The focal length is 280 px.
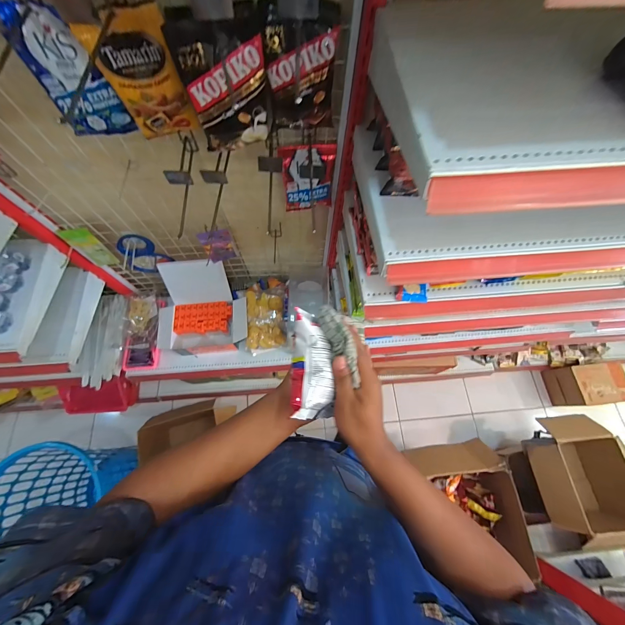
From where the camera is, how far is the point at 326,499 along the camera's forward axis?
37.6 cm

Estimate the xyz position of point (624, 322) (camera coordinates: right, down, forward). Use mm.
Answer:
(1029, 34, 938)

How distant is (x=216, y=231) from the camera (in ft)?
3.002

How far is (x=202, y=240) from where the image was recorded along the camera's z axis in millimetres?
913

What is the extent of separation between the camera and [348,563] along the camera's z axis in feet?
0.876

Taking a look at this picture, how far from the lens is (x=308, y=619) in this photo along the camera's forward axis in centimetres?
21.2

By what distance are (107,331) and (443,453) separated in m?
1.394

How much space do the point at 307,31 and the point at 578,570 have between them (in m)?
1.708

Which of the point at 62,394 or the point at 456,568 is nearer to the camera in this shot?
the point at 456,568

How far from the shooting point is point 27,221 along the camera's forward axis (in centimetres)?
78.0

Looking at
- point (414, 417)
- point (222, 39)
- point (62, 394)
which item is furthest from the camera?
point (414, 417)

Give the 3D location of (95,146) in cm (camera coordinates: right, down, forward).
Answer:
(-47.5, -36.4, 62.3)

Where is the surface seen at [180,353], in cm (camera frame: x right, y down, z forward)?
(-55.7, 17.4, 120.3)

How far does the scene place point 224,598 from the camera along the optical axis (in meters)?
0.209

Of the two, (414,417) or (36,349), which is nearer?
(36,349)

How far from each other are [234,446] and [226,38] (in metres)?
0.595

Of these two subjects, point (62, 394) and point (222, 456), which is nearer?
point (222, 456)

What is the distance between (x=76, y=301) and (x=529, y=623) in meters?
1.283

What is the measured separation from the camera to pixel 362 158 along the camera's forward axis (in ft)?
1.956

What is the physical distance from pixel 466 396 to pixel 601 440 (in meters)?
0.520

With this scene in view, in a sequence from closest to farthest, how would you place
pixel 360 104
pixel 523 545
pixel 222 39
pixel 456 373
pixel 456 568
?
pixel 456 568, pixel 222 39, pixel 360 104, pixel 523 545, pixel 456 373

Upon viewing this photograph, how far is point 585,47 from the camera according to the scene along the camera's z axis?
0.356 m

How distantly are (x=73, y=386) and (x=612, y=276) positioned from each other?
1.956 m
